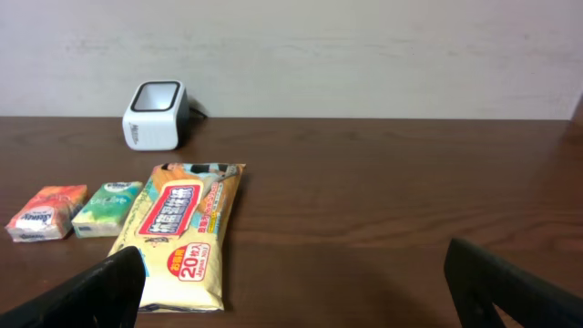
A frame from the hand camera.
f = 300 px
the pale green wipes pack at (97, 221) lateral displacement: Left by 205 mm
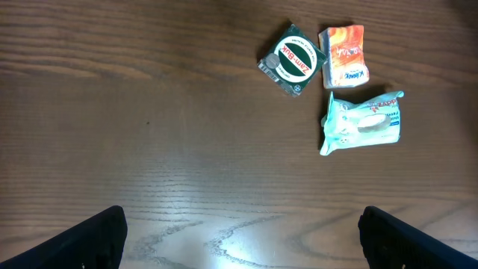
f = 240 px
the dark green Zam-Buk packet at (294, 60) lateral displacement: Right by 66 mm
